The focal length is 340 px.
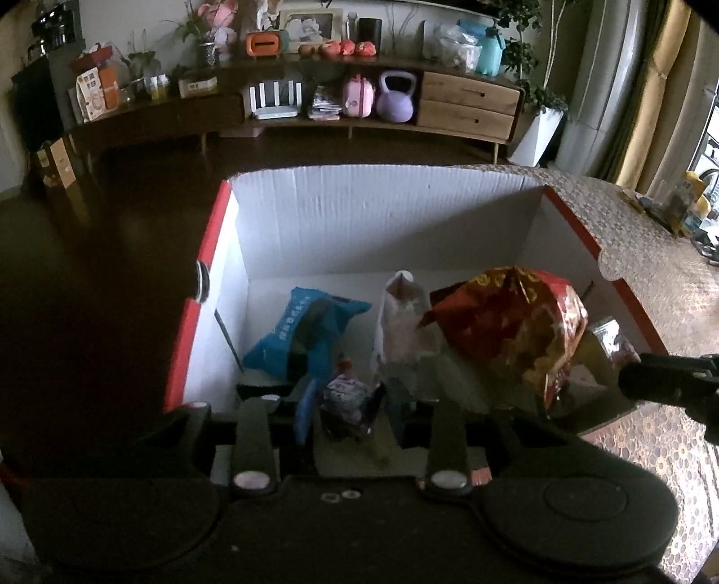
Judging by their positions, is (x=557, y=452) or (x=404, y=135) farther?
(x=404, y=135)

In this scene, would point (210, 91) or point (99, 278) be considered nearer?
point (99, 278)

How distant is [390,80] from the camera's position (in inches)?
52.76

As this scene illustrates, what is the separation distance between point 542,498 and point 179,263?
47.76 inches

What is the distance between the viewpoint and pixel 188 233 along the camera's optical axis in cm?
115.2

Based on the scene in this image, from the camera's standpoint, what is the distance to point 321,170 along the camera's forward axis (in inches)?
9.35

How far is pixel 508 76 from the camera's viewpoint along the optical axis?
135.0 cm

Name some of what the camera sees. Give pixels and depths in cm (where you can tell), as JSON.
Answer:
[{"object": "big red chips bag", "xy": [508, 327], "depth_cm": 16.0}, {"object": "pale clear packet", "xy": [405, 323]}, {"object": "small purple snack packet", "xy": [346, 400]}, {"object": "cardboard box", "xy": [382, 224], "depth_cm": 27.8}, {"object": "blue packet", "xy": [306, 332], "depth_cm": 23.0}]

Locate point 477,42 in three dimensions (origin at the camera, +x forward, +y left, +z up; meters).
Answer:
(1.152, -0.595, 1.272)

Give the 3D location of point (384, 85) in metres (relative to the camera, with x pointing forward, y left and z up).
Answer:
(1.345, -0.152, 1.059)

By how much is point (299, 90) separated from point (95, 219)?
1198mm

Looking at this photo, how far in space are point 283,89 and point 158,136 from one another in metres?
0.727

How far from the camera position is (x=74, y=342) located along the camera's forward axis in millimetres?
827

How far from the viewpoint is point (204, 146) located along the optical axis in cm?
154.3

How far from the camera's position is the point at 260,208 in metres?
0.253

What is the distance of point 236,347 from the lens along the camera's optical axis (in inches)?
9.15

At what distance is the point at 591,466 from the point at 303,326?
0.655 ft

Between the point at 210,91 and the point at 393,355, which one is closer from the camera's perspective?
the point at 393,355
